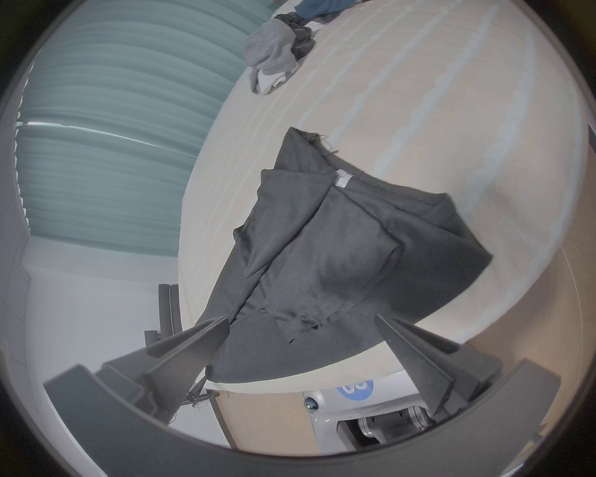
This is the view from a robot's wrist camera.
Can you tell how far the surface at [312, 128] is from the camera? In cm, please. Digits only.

19.7

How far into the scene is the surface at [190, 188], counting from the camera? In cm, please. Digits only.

100.2

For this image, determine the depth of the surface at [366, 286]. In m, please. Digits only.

0.114

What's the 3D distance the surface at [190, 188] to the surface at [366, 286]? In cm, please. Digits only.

127.7

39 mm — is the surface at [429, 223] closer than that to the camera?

No.

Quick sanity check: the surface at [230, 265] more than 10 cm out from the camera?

Yes.

